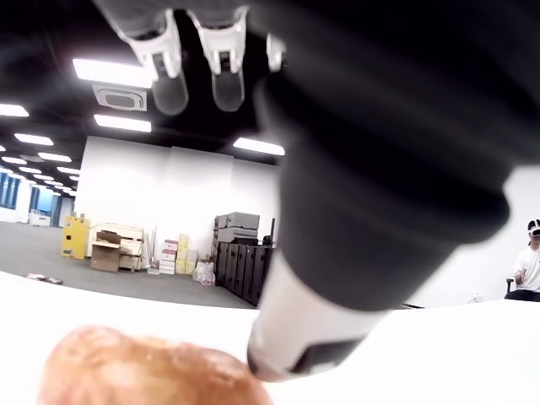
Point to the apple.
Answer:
(151, 371)

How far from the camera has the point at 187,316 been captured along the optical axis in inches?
17.83

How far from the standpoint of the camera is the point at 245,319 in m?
0.486
